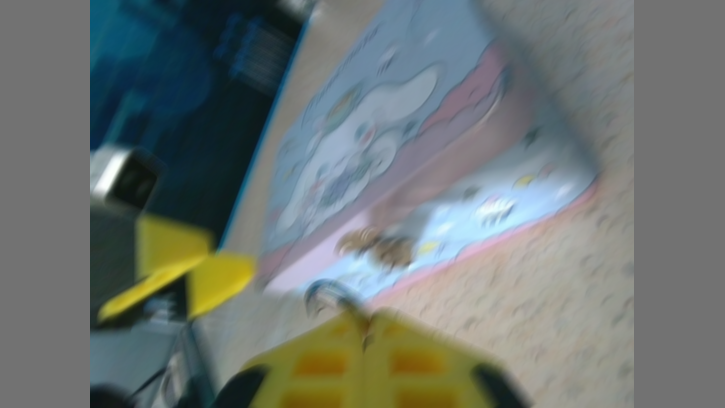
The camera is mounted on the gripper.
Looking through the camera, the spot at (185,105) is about 65.8 cm away.
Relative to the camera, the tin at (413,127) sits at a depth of 12.3 cm.
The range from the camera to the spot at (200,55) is 66.4 cm.
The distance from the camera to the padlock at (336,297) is 8.4 cm.
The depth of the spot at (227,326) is 45.2 cm.
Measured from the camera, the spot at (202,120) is 67.5 cm away.
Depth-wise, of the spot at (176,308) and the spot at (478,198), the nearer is the spot at (478,198).
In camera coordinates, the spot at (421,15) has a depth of 14.6 cm.
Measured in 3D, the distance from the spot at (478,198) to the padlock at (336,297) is 7.3 cm.
